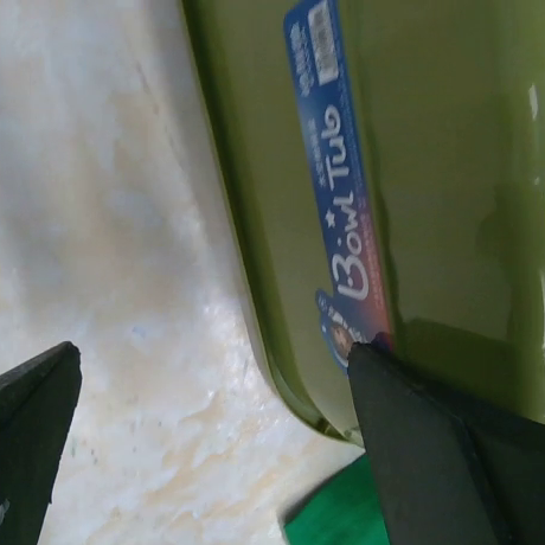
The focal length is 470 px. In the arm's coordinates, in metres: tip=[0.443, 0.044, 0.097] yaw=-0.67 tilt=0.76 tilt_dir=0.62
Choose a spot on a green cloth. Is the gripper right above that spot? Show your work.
Green cloth: pixel (335, 532)
Where the gripper would land: (177, 305)
Error right in the picture ≈ 0.089 m
Error up in the picture ≈ -0.133 m
Picture right, in the arm's axes = (cos(yaw), sin(yaw)) = (cos(-0.67), sin(-0.67)) = (0.784, -0.621)
Picture up, in the arm's axes = (-sin(yaw), cos(yaw)) = (0.621, 0.784)
Move = error right · picture right + error up · picture up = 0.089 · (0.784, -0.621) + (-0.133) · (0.621, 0.784) = (-0.013, -0.160) m
Goal = tip + move = (0.443, 0.044) + (-0.013, -0.160) = (0.430, -0.116) m
Length of the move = √((-0.013)² + (-0.160)²) = 0.161 m
Lined up (within 0.02 m)? 0.161 ≥ 0.02, so no
